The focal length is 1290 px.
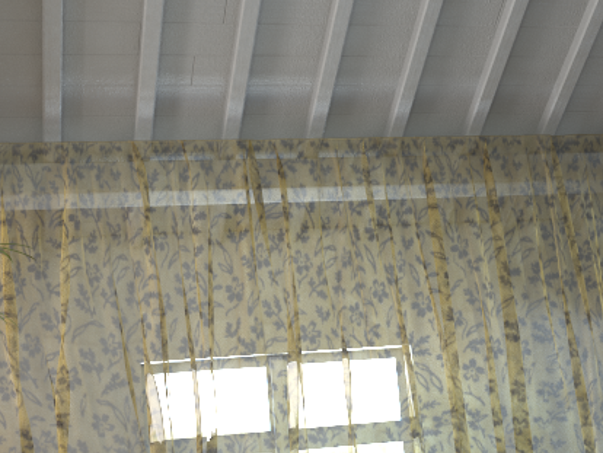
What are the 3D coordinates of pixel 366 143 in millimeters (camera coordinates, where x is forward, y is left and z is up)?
(12334, -622, 794)

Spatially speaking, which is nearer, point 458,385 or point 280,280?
point 280,280

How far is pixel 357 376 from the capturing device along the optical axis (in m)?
11.9

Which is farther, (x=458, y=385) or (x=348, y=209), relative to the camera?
(x=458, y=385)

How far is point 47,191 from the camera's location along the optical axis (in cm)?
1211

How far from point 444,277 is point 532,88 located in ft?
32.8

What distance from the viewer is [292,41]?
6.10 meters

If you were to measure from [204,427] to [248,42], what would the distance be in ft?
20.8

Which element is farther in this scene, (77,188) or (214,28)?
(77,188)

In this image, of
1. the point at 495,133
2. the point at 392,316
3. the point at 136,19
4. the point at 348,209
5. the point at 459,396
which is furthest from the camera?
the point at 459,396

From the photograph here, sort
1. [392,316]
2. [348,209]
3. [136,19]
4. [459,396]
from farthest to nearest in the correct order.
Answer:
[459,396] > [392,316] > [348,209] > [136,19]

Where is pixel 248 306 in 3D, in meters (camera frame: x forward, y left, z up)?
(12.02, 0.48, -0.74)

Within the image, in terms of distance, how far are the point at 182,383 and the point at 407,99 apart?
6194mm

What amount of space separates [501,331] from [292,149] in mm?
2624

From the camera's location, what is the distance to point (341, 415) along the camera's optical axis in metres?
11.8

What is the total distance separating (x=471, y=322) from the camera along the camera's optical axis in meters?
12.0

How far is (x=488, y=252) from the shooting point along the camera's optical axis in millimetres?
12297

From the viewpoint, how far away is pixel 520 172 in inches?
480

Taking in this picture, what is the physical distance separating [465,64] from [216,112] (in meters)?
1.26

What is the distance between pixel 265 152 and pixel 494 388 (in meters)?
4.86

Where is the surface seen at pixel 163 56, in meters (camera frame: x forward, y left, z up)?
(6.06, 0.63, 0.79)

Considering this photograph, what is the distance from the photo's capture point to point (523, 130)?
22.6ft

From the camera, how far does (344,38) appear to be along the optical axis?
605cm
